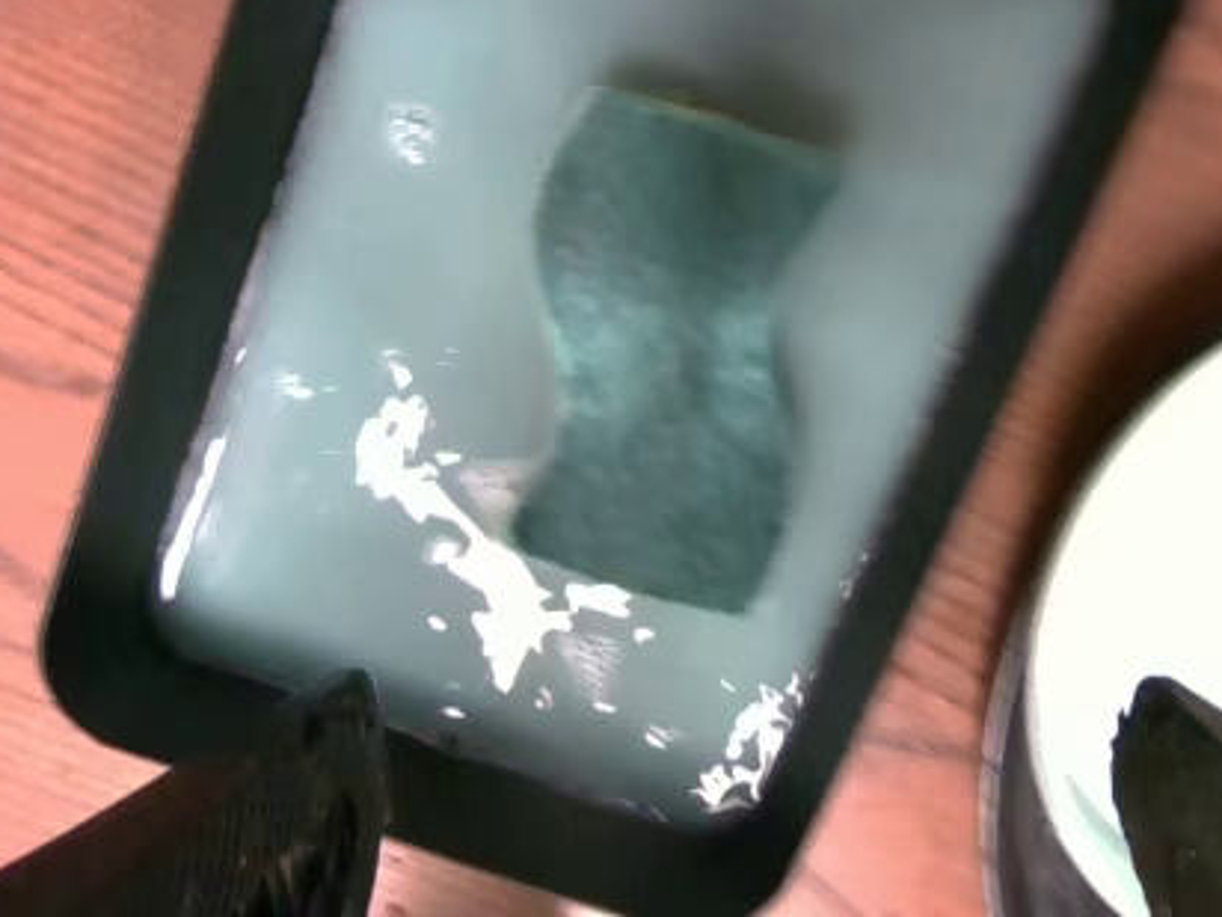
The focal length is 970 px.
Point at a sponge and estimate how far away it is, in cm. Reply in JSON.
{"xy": [680, 203], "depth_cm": 21.7}
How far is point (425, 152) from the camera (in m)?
0.239
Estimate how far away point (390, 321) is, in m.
0.245
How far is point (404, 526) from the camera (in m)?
0.255
